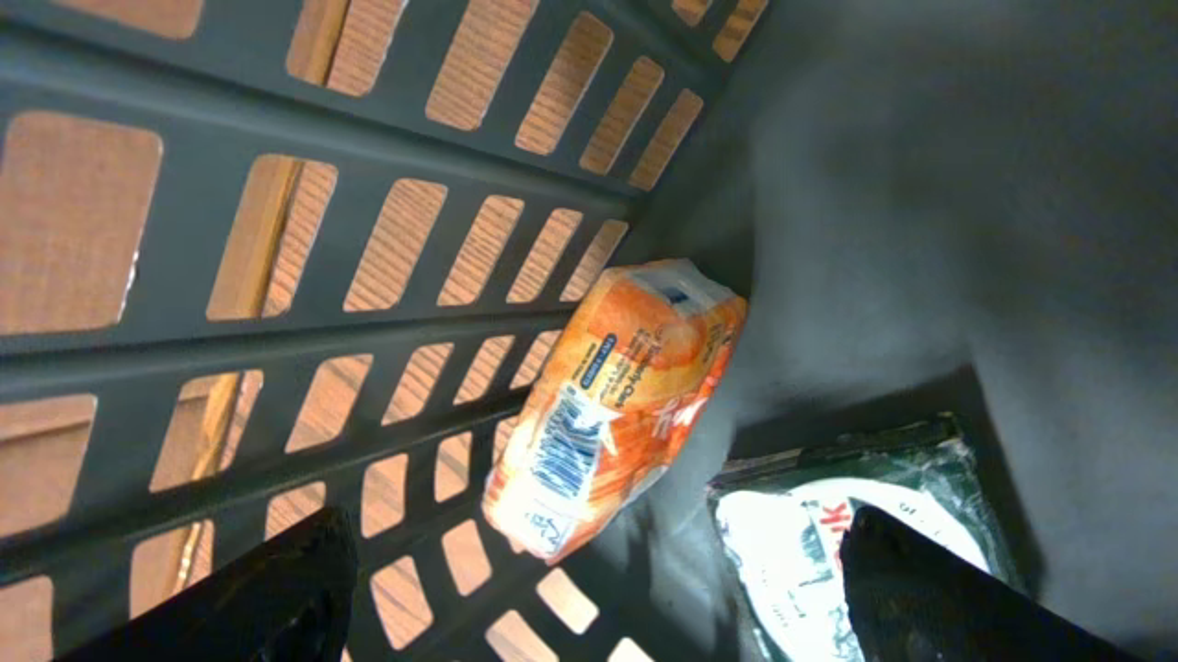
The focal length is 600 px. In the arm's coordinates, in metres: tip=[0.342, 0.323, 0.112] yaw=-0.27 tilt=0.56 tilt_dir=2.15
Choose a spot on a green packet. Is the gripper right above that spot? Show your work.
Green packet: at (786, 495)
Where the gripper would land: (720, 419)
Offset right in the image ≈ 0.022 m
Offset up in the image ≈ -0.012 m
Image right, in the arm's axes = (cos(yaw), sin(yaw)) = (cos(-0.27), sin(-0.27)) = (0.964, -0.267)
Image up, in the arm's axes = (-sin(yaw), cos(yaw)) = (0.267, 0.964)
Move = offset right · image right + offset up · image up = 0.022 · (0.964, -0.267) + (-0.012) · (0.267, 0.964) = (0.018, -0.017) m
Goal = tip + move = (0.342, 0.323) + (0.018, -0.017) = (0.360, 0.306) m
Distance to move = √(0.018² + (-0.017)²) = 0.025 m
Lined up (within 0.02 m)? 0.025 ≥ 0.02, so no
